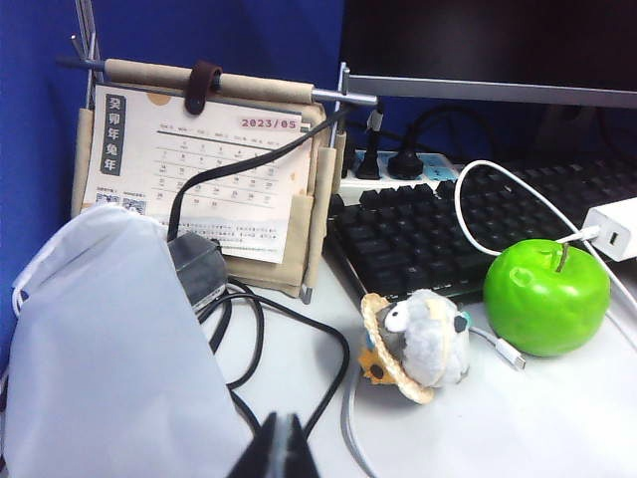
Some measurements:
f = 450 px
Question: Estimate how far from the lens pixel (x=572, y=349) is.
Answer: I'd say 0.314 meters.

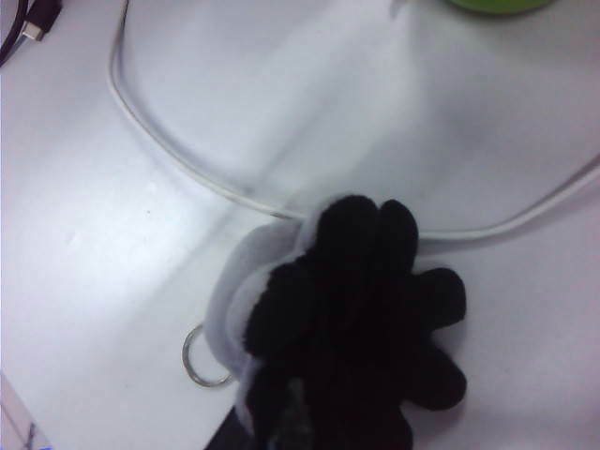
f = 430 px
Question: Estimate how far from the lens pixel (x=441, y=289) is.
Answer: I'd say 0.140 meters.

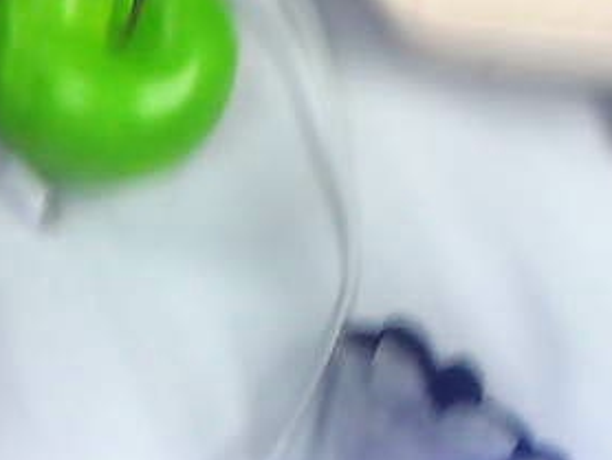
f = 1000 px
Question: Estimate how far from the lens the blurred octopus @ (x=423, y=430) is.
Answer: I'd say 0.363 meters.

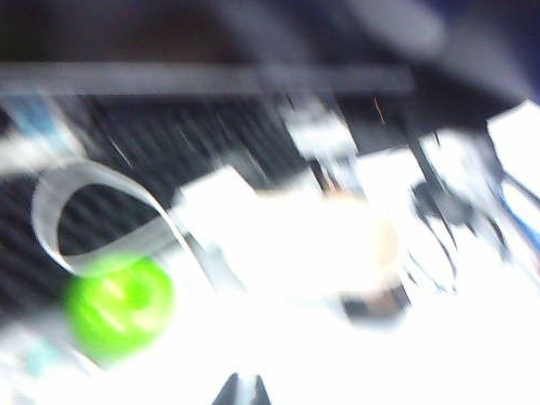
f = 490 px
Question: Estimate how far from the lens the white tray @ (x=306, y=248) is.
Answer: I'd say 0.573 meters.

